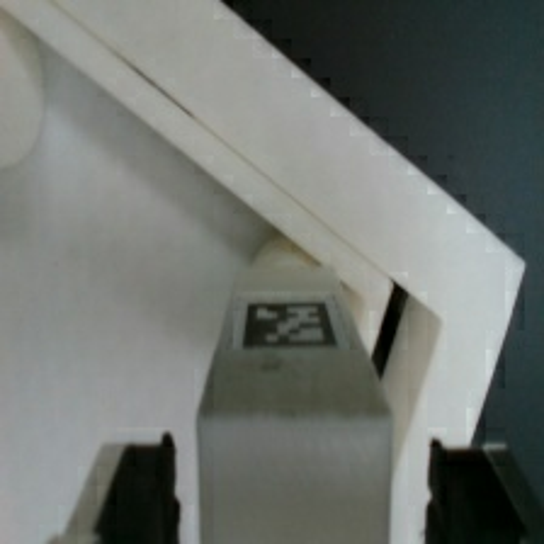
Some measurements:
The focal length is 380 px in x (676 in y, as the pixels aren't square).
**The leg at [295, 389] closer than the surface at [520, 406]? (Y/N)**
Y

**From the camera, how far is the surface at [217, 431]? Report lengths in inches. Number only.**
2.6

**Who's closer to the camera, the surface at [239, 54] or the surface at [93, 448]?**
surface at [239, 54]

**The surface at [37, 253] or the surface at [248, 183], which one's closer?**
surface at [248, 183]

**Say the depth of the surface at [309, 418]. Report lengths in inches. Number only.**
2.6

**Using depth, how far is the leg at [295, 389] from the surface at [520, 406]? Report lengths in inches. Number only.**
5.1

